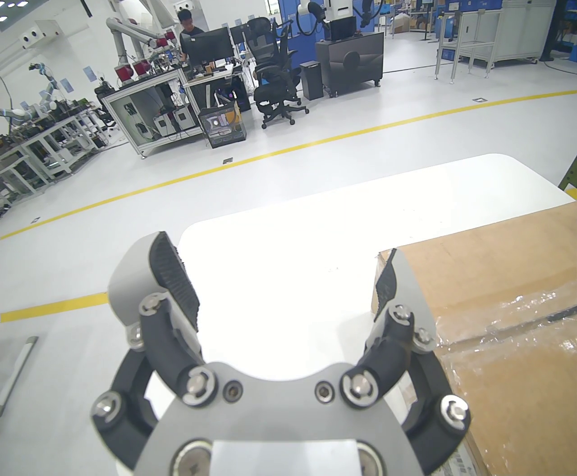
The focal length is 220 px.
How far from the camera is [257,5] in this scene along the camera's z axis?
4534mm

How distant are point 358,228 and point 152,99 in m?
3.808

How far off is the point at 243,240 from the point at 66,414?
4.350 feet

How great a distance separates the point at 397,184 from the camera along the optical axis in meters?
0.598

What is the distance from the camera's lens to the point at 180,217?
73.51 inches

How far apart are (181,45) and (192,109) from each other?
723mm

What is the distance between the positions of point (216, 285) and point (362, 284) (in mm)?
320

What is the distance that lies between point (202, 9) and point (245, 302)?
709.6cm

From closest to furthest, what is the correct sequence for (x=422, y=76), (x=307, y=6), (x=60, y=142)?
(x=307, y=6)
(x=422, y=76)
(x=60, y=142)

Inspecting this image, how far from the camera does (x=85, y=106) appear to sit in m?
4.086

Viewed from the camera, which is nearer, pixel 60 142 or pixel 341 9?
pixel 341 9

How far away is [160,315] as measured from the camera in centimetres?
7.6

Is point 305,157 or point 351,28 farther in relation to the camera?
point 351,28

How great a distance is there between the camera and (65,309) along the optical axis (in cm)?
141.1

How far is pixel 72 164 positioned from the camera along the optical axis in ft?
12.249

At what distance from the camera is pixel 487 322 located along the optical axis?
186 millimetres

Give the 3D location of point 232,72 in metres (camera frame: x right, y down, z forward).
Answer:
(-0.638, -2.219, 2.751)

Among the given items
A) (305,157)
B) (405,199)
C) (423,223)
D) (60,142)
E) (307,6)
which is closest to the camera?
(423,223)

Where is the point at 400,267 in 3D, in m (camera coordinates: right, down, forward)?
(0.059, 0.014, 0.105)

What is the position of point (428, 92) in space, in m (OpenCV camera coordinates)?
(1.856, -1.875, 2.576)

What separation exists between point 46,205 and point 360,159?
425.8 centimetres

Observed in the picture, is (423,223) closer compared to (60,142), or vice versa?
(423,223)

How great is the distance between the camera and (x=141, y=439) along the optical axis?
60mm
